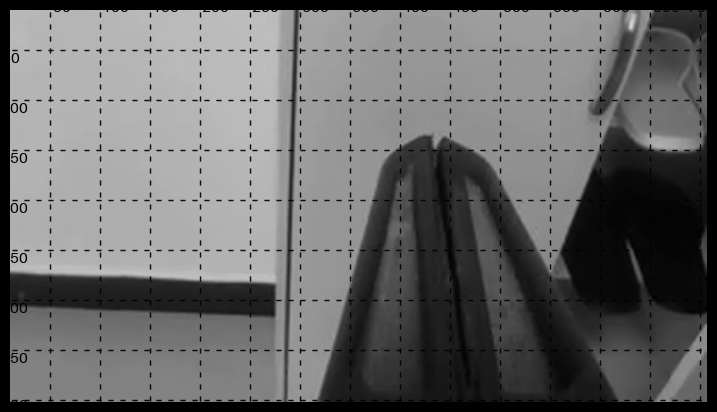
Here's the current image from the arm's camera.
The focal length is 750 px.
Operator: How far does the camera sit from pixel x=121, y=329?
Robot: approximately 79.3 cm
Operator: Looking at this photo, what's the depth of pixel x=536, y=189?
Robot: approximately 43.9 cm
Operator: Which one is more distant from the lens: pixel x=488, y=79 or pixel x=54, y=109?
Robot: pixel x=54, y=109
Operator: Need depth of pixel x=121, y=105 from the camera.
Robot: approximately 63.1 cm
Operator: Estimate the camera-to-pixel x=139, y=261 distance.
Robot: approximately 76.3 cm
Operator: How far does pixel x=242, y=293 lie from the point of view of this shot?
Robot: approximately 79.4 cm
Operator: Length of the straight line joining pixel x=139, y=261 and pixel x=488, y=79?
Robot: approximately 49.2 cm
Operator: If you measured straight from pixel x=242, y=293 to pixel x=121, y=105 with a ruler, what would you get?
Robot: approximately 25.2 cm
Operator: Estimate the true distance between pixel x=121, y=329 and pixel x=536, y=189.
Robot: approximately 51.9 cm
